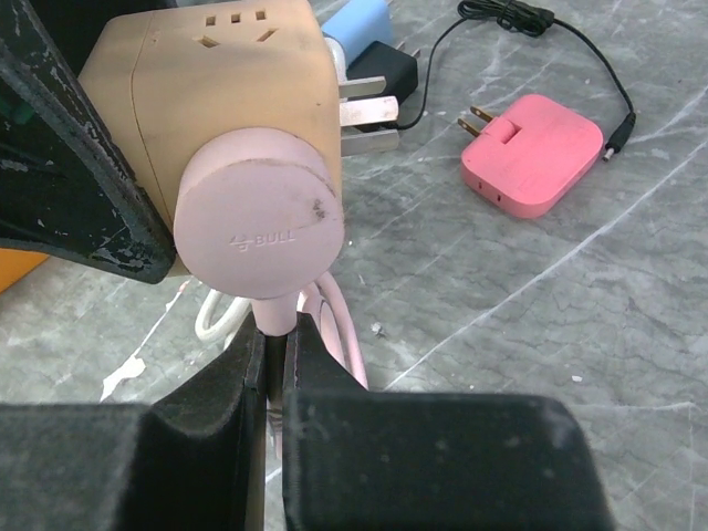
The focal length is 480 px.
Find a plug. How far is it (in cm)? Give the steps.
Pixel: (531, 154)
Opposite edges: (487, 200), (552, 100)
Size in the image = √((552 - 487)² + (200 - 100)²) = 119 px
Actual size ≈ 6.8 cm
Distance from the camera = focal length × actual size / size in the image = 480 × 6.8 / 119 = 27.4 cm
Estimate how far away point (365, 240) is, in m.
0.28
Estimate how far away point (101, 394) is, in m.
0.28
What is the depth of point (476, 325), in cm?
24.8
